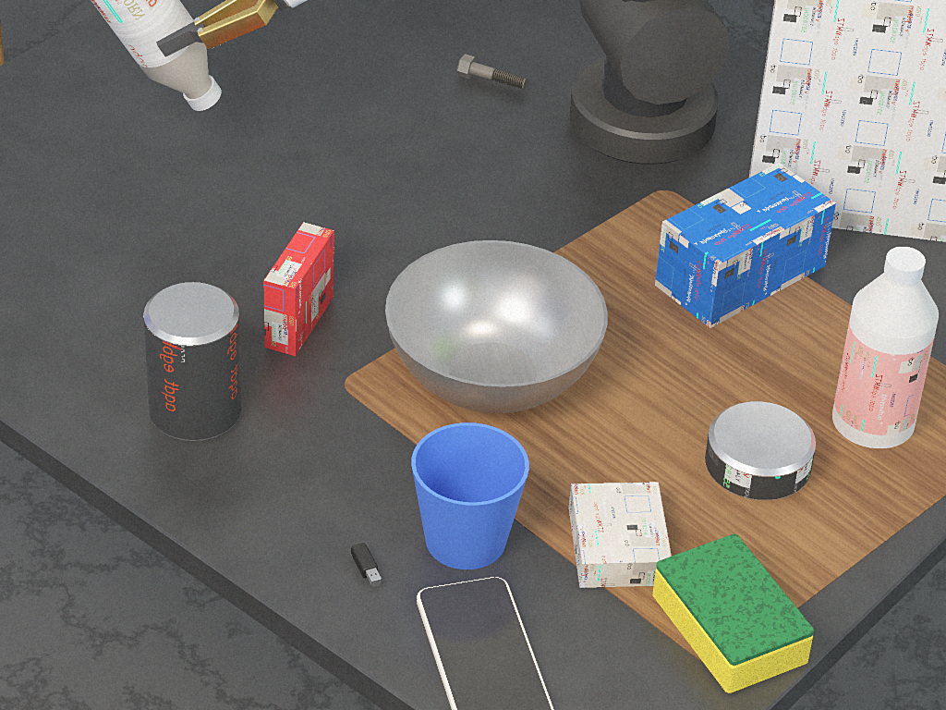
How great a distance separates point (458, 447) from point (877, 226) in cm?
51.6

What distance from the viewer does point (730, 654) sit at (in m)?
1.873

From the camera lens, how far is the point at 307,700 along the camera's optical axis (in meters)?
2.696

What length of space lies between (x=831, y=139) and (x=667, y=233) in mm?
177

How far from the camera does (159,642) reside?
2746mm

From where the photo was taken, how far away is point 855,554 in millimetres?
2005

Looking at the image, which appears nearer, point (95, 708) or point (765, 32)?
point (95, 708)

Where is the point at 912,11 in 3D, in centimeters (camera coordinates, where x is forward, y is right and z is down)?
(214.3, 36.3, -28.4)

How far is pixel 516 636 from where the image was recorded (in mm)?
1917

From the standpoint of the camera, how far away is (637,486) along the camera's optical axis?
2.010 metres

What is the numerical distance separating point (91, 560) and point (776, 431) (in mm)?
1030

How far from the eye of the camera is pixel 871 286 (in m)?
2.030

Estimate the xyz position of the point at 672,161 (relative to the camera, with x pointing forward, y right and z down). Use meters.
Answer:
(2.362, 0.181, -0.176)

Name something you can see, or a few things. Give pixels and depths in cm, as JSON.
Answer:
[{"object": "bolt", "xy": [489, 72], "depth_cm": 243.4}, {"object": "can", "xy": [759, 450], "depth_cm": 203.6}]

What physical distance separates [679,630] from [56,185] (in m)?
0.731

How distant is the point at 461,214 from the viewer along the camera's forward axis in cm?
229.6

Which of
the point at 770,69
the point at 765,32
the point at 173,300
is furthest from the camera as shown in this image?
the point at 765,32

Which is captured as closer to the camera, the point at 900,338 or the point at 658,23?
the point at 900,338
